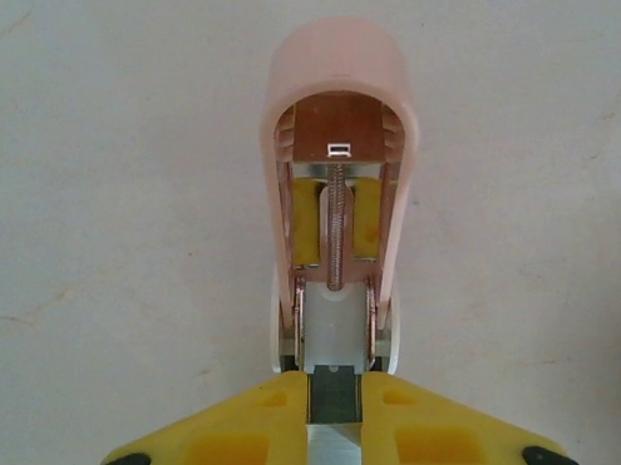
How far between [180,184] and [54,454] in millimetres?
74

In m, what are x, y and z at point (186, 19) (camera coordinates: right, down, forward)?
(-0.034, -0.059, 0.136)

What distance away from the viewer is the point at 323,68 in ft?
0.198

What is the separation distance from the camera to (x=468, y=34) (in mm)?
132

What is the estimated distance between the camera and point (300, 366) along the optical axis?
0.342 ft

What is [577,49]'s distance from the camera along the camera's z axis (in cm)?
13.1

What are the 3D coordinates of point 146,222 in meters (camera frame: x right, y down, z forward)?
(-0.043, -0.003, 0.131)

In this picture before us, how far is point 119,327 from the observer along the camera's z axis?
12.8 cm

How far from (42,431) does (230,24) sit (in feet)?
0.384

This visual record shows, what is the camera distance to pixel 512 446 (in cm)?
6.5

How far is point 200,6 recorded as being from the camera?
0.445 feet

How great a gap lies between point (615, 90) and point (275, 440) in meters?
0.126

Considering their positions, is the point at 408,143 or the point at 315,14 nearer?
the point at 408,143

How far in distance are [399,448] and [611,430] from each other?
3.37 inches

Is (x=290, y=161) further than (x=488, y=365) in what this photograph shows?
No

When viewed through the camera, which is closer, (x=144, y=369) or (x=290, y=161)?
(x=290, y=161)

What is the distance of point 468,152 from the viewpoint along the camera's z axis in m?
0.129
